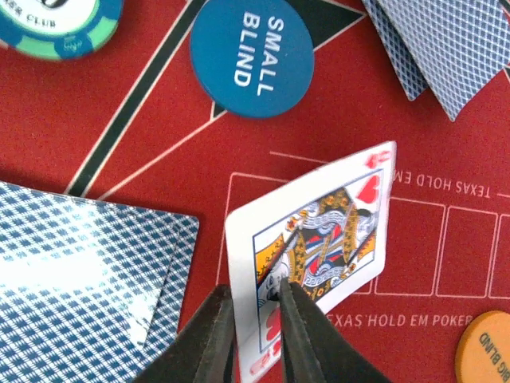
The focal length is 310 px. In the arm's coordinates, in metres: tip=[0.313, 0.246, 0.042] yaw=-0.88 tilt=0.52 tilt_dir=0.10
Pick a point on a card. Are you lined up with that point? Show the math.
Card: pixel (314, 233)
Going straight down, the gripper lands at: (246, 287)
Offset right in the picture ≈ 0.028 m
Offset up in the picture ≈ 0.015 m
Picture right, in the arm's axes = (cos(yaw), sin(yaw)) = (cos(-0.88), sin(-0.88)) = (0.637, -0.771)
Picture up, in the arm's axes = (-sin(yaw), cos(yaw)) = (0.771, 0.637)
Move = offset right × picture right + offset up × picture up = 0.028 × (0.637, -0.771) + 0.015 × (0.771, 0.637) = (0.029, -0.012) m
Goal = tip + move = (0.313, 0.246) + (0.029, -0.012) = (0.342, 0.234) m
Length of the move = √(0.029² + (-0.012)²) = 0.031 m
Lined up (within 0.02 m)? 0.031 ≥ 0.02, so no
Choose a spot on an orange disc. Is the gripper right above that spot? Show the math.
Orange disc: pixel (482, 358)
Going straight down, the gripper lands at: (246, 287)
Offset right in the picture ≈ 0.130 m
Offset up in the picture ≈ -0.057 m
Picture right, in the arm's axes = (cos(yaw), sin(yaw)) = (cos(-0.88), sin(-0.88)) = (0.637, -0.771)
Picture up, in the arm's axes = (-sin(yaw), cos(yaw)) = (0.771, 0.637)
Move = offset right × picture right + offset up × picture up = 0.130 × (0.637, -0.771) + (-0.057) × (0.771, 0.637) = (0.039, -0.137) m
Goal = tip + move = (0.313, 0.246) + (0.039, -0.137) = (0.352, 0.109) m
Length of the move = √(0.039² + (-0.137)²) = 0.142 m
Lined up (within 0.02 m)? 0.142 ≥ 0.02, so no
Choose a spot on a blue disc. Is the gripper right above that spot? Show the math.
Blue disc: pixel (252, 47)
Going straight down, the gripper lands at: (246, 287)
Offset right in the picture ≈ 0.005 m
Offset up in the picture ≈ 0.086 m
Picture right, in the arm's axes = (cos(yaw), sin(yaw)) = (cos(-0.88), sin(-0.88)) = (0.637, -0.771)
Picture up, in the arm's axes = (-sin(yaw), cos(yaw)) = (0.771, 0.637)
Move = offset right × picture right + offset up × picture up = 0.005 × (0.637, -0.771) + 0.086 × (0.771, 0.637) = (0.069, 0.051) m
Goal = tip + move = (0.313, 0.246) + (0.069, 0.051) = (0.382, 0.297) m
Length of the move = √(0.069² + 0.051²) = 0.086 m
Lined up (within 0.02 m)? 0.086 ≥ 0.02, so no
